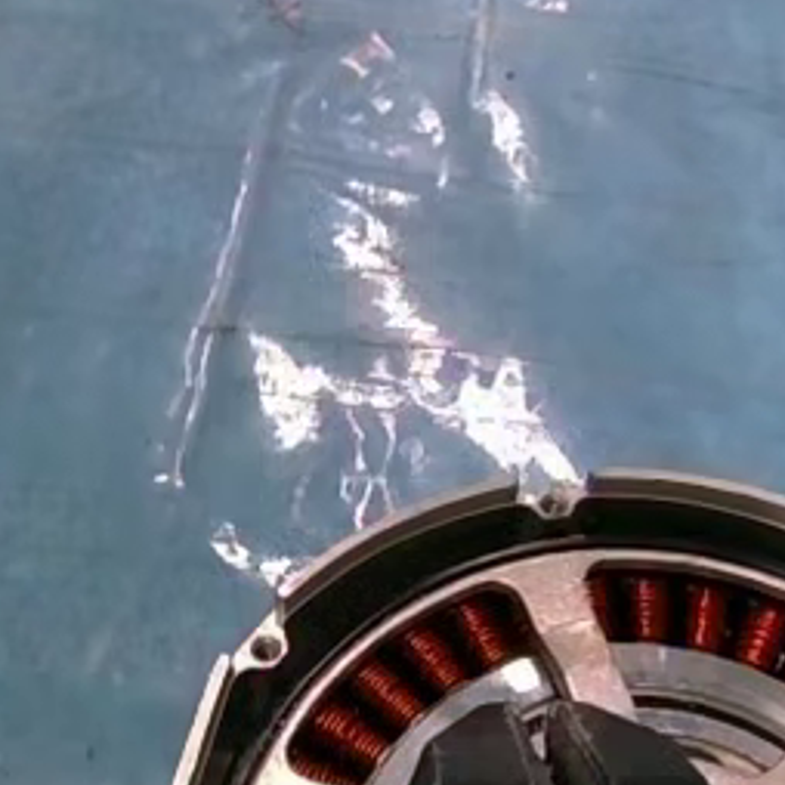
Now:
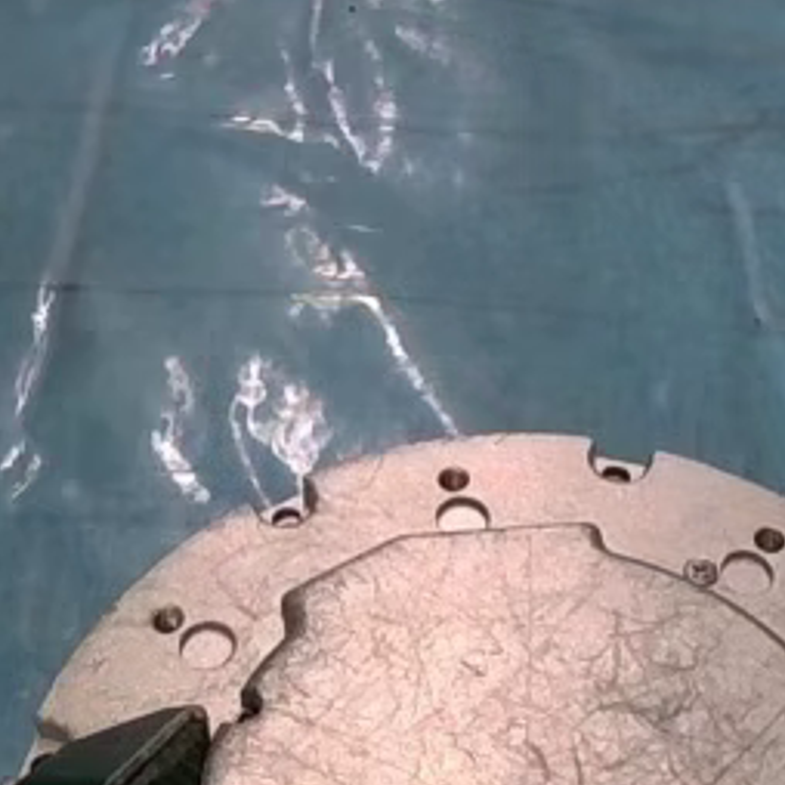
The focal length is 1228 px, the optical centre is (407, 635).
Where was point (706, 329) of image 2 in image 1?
out of view
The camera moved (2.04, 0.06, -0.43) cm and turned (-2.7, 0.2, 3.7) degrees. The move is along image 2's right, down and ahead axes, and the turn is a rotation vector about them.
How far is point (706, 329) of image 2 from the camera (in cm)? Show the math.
In image 1: out of view, so can't triangulate
Estimated depth ≈ 18.5 cm
